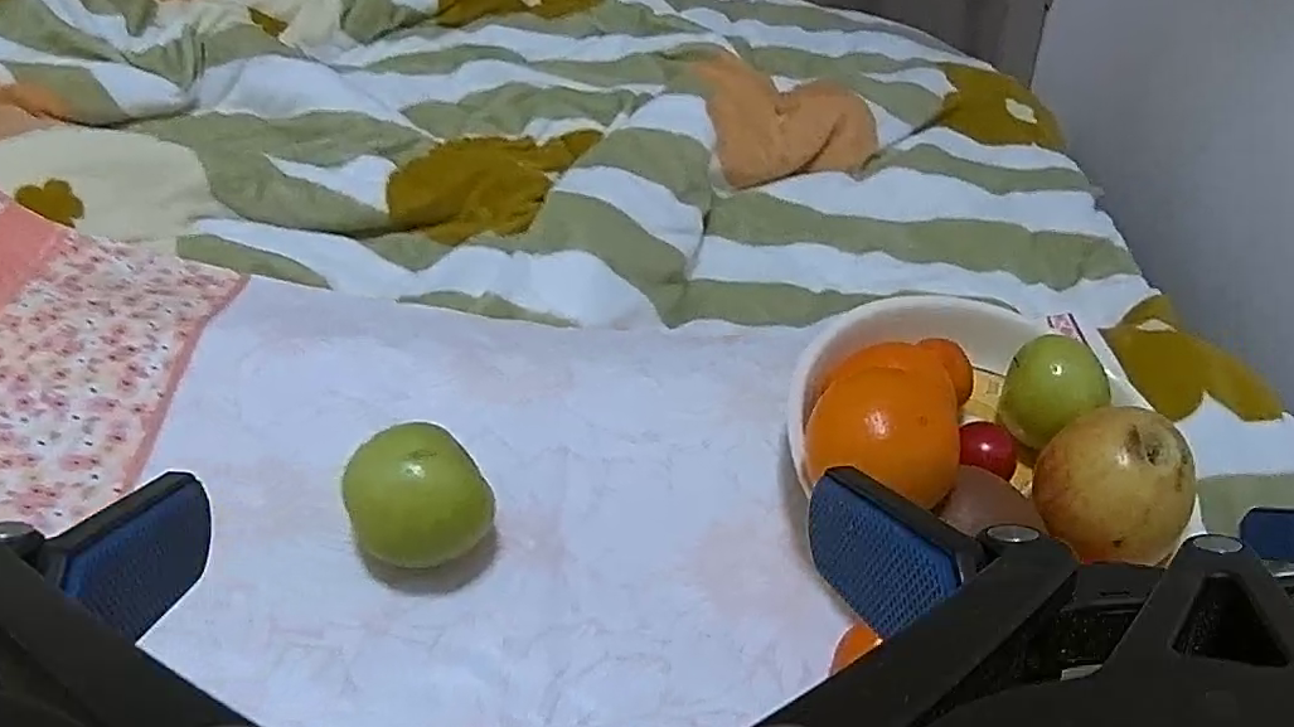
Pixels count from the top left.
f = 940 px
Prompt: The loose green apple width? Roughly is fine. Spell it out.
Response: Five centimetres.

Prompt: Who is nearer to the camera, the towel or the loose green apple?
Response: The loose green apple.

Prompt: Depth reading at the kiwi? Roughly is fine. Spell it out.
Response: Thirty-one centimetres.

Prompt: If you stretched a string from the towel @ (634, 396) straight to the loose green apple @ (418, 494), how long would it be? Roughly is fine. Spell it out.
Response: Thirteen centimetres.

